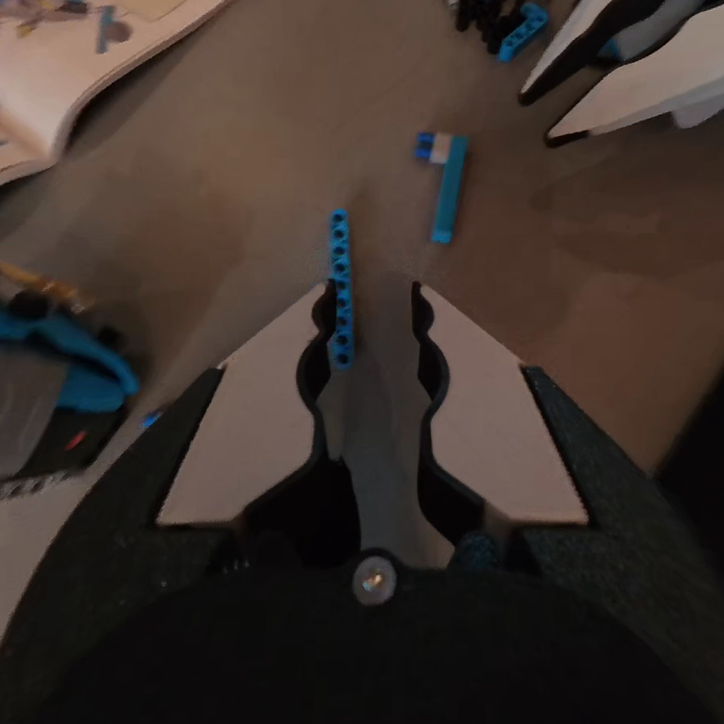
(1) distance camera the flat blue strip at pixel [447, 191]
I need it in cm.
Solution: 17.3 centimeters
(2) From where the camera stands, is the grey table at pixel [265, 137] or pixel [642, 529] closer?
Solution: pixel [642, 529]
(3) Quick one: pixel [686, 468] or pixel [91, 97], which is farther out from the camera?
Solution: pixel [91, 97]
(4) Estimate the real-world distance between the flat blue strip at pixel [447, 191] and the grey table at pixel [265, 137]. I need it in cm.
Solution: 9.4 centimeters
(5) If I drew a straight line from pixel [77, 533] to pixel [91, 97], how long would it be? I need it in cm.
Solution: 20.6 centimeters
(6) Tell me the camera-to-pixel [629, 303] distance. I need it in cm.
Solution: 17.1 centimeters
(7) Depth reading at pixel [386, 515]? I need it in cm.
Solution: 16.3 centimeters
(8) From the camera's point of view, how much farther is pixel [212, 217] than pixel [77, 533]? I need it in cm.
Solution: 11.7 centimeters
